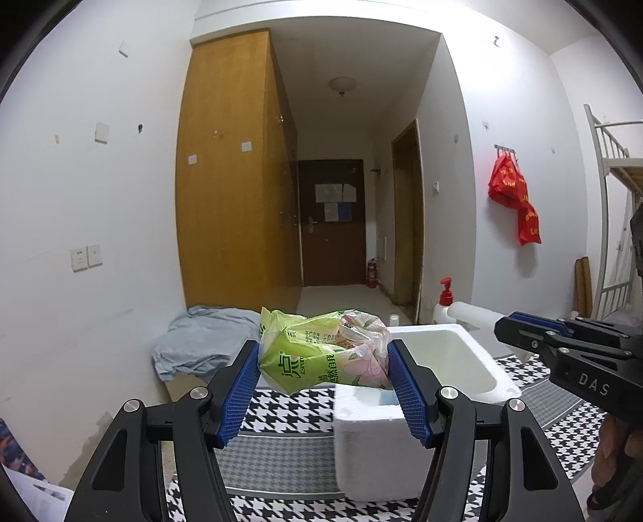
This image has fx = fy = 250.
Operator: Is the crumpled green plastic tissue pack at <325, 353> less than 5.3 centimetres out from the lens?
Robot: no
